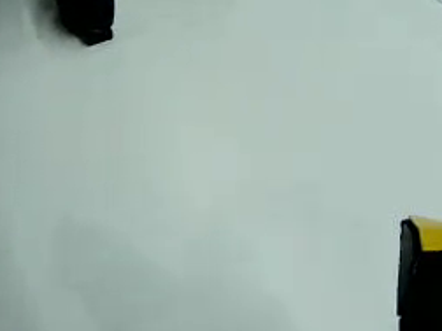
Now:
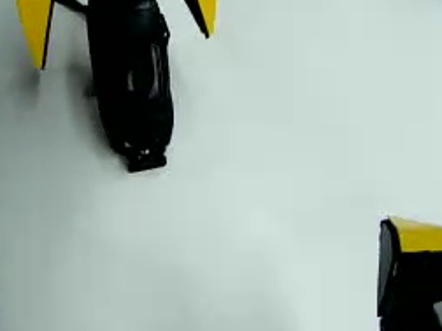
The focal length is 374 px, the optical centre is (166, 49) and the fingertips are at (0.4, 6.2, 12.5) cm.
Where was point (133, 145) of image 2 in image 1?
[86, 27]
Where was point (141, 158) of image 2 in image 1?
[93, 35]
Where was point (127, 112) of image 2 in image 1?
out of view
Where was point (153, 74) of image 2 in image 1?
out of view
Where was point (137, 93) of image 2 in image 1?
out of view
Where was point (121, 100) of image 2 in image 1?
out of view
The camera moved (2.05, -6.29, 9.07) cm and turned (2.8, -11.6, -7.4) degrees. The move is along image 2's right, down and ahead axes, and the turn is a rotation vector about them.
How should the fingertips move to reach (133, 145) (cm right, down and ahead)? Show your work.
Same point in image 1: (86, 27)
Lens distortion: small
With the camera's turn undone = (86, 27) rotated by (-2.8, 11.6, 7.4) degrees = (165, 41)
Parallax in y = 41 - 145 = -104 px
Pixels from centre = 41 - 49 = -8 px
Depth = (focal length * move down - pixels from centre * move ahead) / parallax = (374 * (-6.29) - (-8) * 9.07) / (-104) = (-2352.46 - (-72.56)) / (-104) = -2279.9 / (-104) = 21.9 cm
Right of the camera ~ -2.0 cm
Down from the camera ~ 5.8 cm
From the fingertips = (right, down, depth) - fingertips = (-2.0, 5.8, 21.9) - (0.4, 6.2, 12.5) = (-2.4, -0.4, 9.4) cm
Would closing now pinch that exact spot? no
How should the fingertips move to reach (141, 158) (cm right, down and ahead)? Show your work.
Same point in image 1: (93, 35)
Lens distortion: small
With the camera's turn undone = (93, 35) rotated by (-2.8, 11.6, 7.4) degrees = (171, 49)
Parallax in y = 49 - 158 = -109 px
Pixels from centre = 49 - 49 = 0 px
Depth = (focal length * move down - pixels from centre * move ahead) / parallax = (374 * (-6.29) - 0 * 9.07) / (-109) = (-2352.46 - 0) / (-109) = -2352.46 / (-109) = 21.6 cm
Right of the camera ~ -1.5 cm
Down from the camera ~ 6.5 cm
From the fingertips = (right, down, depth) - fingertips = (-1.5, 6.5, 21.6) - (0.4, 6.2, 12.5) = (-1.9, 0.3, 9.1) cm
Would closing now pinch that exact spot? no
